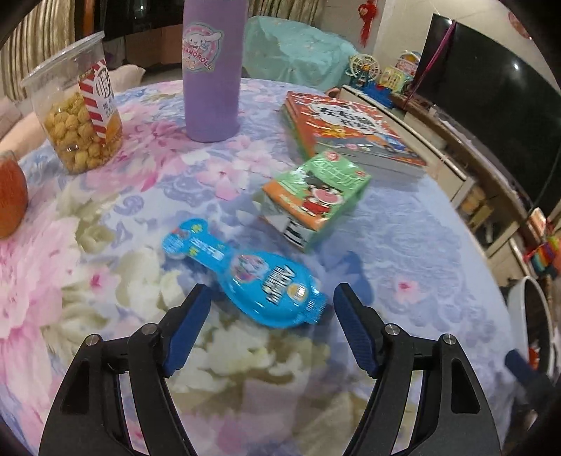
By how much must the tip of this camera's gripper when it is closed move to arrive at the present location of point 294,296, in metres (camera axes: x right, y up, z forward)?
(0.013, 0.001, -0.023)

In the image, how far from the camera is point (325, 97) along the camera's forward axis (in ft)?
0.927

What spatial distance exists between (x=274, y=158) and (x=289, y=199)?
0.286 ft

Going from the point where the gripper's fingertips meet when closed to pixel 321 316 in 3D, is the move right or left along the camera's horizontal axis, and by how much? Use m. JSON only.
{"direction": "right", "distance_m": 0.029}

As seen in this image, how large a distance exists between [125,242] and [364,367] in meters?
0.158

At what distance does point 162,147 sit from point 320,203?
0.573ft

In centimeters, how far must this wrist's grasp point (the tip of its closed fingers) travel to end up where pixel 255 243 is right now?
3.2

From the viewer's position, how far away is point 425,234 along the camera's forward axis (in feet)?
0.570

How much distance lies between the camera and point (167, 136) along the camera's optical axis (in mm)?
213

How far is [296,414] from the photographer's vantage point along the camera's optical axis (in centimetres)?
7.8

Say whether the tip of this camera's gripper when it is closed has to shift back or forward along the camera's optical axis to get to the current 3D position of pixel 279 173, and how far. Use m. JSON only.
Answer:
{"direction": "forward", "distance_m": 0.061}

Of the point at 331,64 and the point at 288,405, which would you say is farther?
the point at 331,64

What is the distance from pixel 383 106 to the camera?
3.731 feet

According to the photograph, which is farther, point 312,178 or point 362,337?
point 312,178

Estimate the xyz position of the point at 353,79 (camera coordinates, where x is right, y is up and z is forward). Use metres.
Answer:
(0.656, 1.182, 1.294)

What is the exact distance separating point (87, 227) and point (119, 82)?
1.575m

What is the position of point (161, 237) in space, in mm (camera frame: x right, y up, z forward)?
(-75, -5, 136)

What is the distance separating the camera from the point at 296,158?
0.209 meters

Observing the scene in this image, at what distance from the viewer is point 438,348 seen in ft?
0.184

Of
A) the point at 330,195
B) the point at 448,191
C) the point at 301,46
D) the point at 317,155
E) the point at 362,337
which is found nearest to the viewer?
the point at 362,337

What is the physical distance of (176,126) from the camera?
0.231 meters

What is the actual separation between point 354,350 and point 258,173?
158 mm

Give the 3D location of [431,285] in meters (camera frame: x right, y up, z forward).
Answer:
(0.132, -0.044, 0.136)

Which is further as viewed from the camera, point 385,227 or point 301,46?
point 301,46

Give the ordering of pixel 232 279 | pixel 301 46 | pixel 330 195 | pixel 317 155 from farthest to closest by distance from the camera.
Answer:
pixel 301 46 → pixel 317 155 → pixel 330 195 → pixel 232 279

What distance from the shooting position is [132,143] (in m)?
0.202
